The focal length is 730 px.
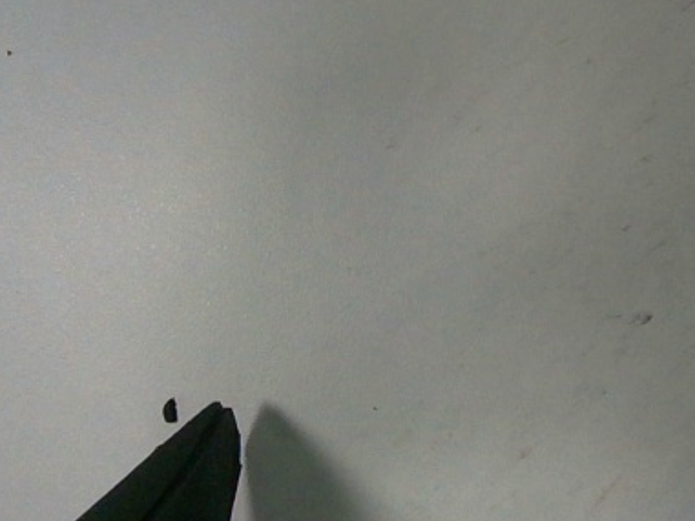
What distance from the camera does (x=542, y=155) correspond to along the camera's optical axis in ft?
0.327

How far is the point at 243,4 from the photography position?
111 mm

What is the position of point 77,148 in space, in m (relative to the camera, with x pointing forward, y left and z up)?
(0.116, 0.041, 0.017)

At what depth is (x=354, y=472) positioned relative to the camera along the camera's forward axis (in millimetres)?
103

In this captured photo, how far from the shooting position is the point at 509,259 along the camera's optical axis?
0.328ft

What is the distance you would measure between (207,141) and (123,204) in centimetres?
1.6

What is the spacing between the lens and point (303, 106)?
108 mm

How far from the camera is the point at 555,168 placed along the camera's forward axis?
9.9cm

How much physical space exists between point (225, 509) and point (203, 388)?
0.066ft

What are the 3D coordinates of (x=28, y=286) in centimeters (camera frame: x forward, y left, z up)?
(11.6, 4.8, -0.4)

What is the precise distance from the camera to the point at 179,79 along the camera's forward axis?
11.3 cm

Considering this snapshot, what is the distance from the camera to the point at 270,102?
4.28 inches

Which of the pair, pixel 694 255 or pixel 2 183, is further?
pixel 2 183

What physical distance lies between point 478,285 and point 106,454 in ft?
0.196

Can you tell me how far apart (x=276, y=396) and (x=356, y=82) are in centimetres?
4.7

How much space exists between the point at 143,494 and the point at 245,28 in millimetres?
67

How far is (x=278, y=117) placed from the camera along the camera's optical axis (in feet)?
0.356

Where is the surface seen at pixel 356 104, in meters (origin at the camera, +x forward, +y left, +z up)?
(0.106, -0.001, 0.023)
